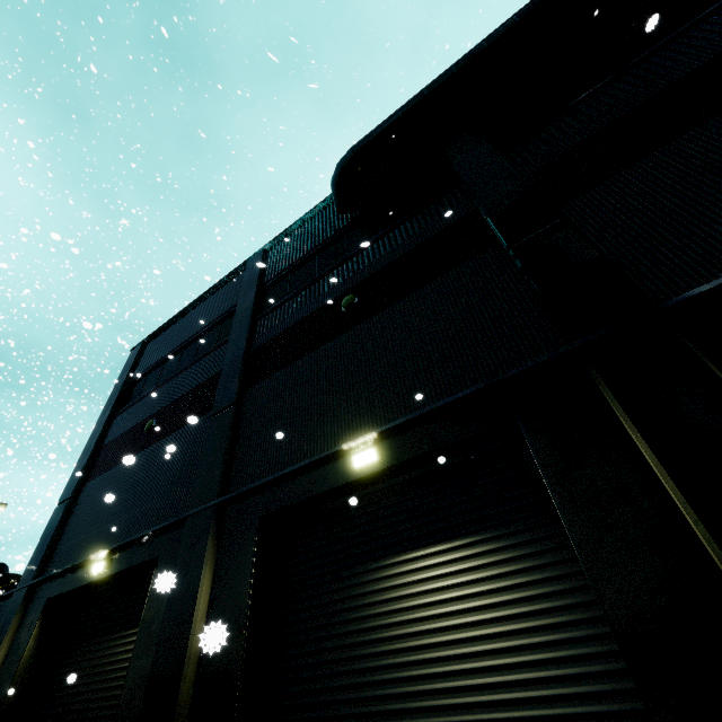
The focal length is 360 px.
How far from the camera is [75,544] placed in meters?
10.5

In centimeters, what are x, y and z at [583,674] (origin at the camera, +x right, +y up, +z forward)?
(217, -305, 351)

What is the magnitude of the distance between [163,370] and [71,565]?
702cm

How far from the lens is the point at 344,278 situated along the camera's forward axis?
9.62m

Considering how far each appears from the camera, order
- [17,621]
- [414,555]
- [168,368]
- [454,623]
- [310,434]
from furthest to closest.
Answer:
[168,368] → [17,621] → [310,434] → [414,555] → [454,623]

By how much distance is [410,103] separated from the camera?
32.7 feet

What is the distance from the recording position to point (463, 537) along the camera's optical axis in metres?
4.80

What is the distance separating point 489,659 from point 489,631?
0.84 ft

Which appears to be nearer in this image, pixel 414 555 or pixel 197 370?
pixel 414 555

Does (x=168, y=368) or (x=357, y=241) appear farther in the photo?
(x=168, y=368)

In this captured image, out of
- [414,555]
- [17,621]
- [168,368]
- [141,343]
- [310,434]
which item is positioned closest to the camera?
[414,555]

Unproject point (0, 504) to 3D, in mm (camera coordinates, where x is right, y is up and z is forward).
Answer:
(-17317, -6910, 17344)

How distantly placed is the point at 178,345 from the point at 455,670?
1392 centimetres

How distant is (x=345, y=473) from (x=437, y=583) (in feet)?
6.98

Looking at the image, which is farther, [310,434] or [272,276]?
[272,276]

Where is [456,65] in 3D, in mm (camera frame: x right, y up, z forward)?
(2492, 7712, 9438)

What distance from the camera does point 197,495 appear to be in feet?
25.8

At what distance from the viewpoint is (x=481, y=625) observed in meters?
4.19

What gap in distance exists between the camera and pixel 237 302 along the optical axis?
1261cm

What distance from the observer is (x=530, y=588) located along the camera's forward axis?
13.5 feet

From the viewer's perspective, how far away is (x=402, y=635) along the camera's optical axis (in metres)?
4.61

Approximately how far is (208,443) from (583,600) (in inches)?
309

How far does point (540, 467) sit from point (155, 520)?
344 inches
